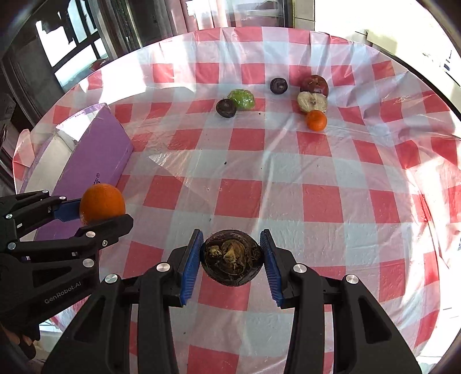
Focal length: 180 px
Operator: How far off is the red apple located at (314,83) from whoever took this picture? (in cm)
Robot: About 29.0 cm.
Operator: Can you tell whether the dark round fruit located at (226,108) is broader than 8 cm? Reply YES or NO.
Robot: NO
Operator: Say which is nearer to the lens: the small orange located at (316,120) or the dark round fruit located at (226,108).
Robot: The small orange, I think.
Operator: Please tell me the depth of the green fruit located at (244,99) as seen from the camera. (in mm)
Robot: It's roughly 319 mm from the lens.
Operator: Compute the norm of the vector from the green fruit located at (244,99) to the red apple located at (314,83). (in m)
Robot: ~0.155 m
